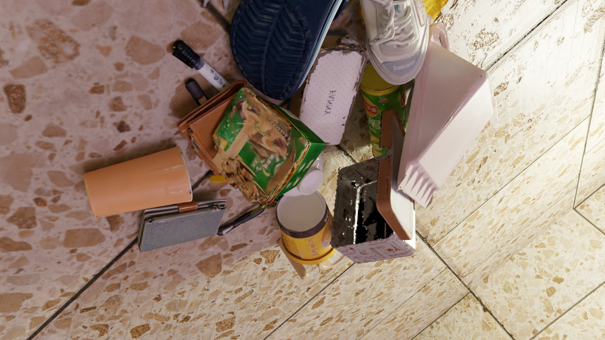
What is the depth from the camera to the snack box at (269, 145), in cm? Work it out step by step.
Opposite edges: (219, 122), (301, 181)
Physical size parallel to the image plane: about 13.2 cm
Size in the image = sqrt((301 - 219)^2 + (181 - 122)^2) = 101 px
Focal length: about 430 px
Distance from the camera = focal length * physical size / size in the image = 430 * 13.2 / 101 = 56.2 cm
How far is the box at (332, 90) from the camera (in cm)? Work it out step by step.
Opposite edges: (358, 43), (309, 128)
Physical size parallel to the image plane: about 14.5 cm
Size in the image = sqrt((358 - 309)^2 + (128 - 43)^2) = 98 px
Distance from the camera = focal length * physical size / size in the image = 430 * 14.5 / 98 = 63.6 cm
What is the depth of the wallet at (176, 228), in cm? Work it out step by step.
Opposite edges: (138, 231), (224, 212)
Physical size parallel to the image plane: about 14.2 cm
Size in the image = sqrt((224 - 138)^2 + (231 - 212)^2) = 88 px
Distance from the camera = focal length * physical size / size in the image = 430 * 14.2 / 88 = 69.4 cm
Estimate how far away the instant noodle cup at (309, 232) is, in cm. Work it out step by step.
Opposite edges: (314, 192), (313, 264)
Physical size parallel to the image plane: about 13.5 cm
Size in the image = sqrt((314 - 313)^2 + (264 - 192)^2) = 72 px
Distance from the camera = focal length * physical size / size in the image = 430 * 13.5 / 72 = 80.6 cm
